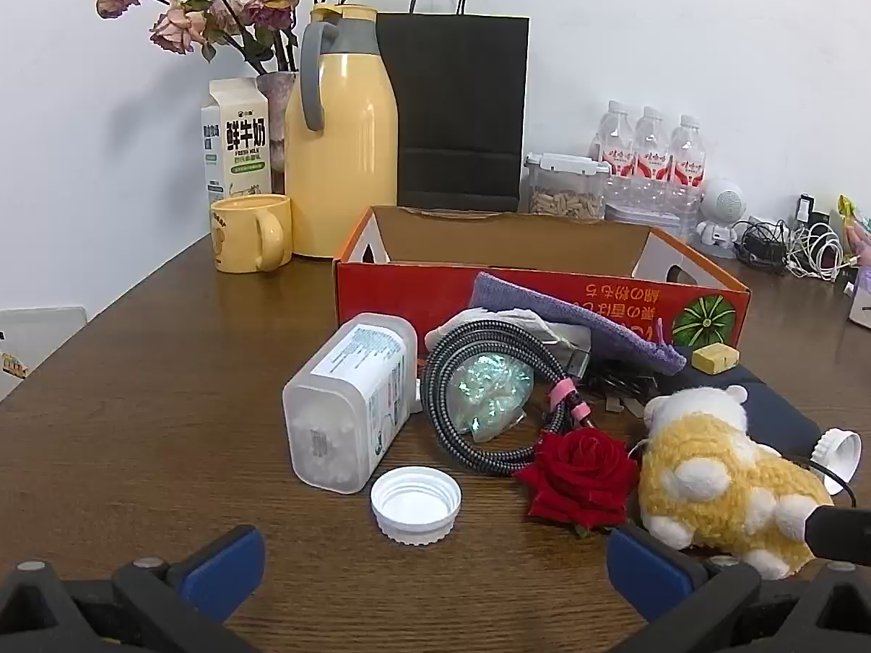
Find the true width of the white cap seen at [414, 499].
A. 78 millimeters
B. 40 millimeters
C. 20 millimeters
=> B. 40 millimeters
What distance is the red cardboard box from the camera at?
A. 274 millimeters
B. 593 millimeters
C. 127 millimeters
D. 59 millimeters
=> B. 593 millimeters
Checking: how far is the white cap seen at [414, 499] from my camera right now?
A. 138 millimeters
B. 243 millimeters
C. 78 millimeters
=> B. 243 millimeters
Please report the distance between the lens and the translucent plastic bottle seen at [687, 153].
A. 1576 millimeters
B. 746 millimeters
=> B. 746 millimeters
